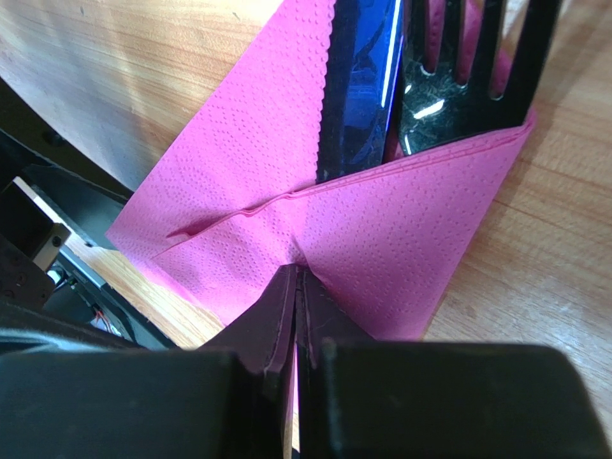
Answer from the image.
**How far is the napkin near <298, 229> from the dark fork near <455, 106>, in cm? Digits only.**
6.0

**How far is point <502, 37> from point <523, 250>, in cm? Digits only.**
4.4

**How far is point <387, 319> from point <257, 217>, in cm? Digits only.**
5.1

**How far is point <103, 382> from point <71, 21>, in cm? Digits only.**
17.7

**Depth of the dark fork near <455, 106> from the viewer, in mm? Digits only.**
75

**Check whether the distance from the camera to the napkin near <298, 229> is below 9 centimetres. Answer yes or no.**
No

